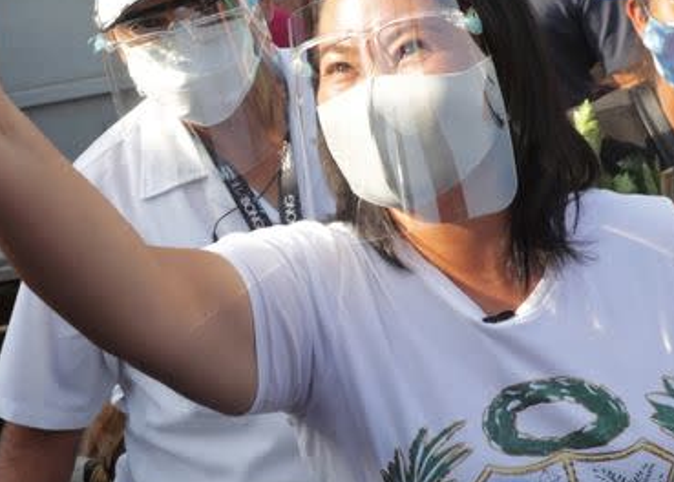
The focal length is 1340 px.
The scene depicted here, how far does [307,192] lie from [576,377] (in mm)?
585

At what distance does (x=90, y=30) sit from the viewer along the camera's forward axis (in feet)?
12.8

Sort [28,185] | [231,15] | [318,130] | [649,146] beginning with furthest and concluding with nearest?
[649,146] > [231,15] > [318,130] > [28,185]

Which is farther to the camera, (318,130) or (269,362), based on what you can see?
(318,130)

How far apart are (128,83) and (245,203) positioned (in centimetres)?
26

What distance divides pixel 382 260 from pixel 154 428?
25.4 inches

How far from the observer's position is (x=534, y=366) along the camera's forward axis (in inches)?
62.0

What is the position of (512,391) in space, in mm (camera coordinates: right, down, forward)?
(198, 172, 1558)

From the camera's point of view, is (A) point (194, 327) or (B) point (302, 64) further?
(B) point (302, 64)

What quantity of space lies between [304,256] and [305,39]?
0.32 metres

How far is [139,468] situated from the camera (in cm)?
218

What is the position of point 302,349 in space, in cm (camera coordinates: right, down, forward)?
(-4, 12, 154)

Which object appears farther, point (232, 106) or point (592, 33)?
point (592, 33)

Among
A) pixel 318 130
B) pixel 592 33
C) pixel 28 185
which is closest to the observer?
pixel 28 185

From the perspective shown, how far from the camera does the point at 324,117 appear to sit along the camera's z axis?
1.71m

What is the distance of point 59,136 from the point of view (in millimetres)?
4028

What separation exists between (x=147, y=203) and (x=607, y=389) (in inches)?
33.0

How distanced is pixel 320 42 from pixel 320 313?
37cm

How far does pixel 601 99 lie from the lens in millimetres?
2823

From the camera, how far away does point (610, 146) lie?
2.67m

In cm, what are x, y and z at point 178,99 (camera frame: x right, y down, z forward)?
(-24, -21, 201)

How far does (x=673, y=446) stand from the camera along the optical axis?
1.61m

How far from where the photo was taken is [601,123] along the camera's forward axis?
107 inches
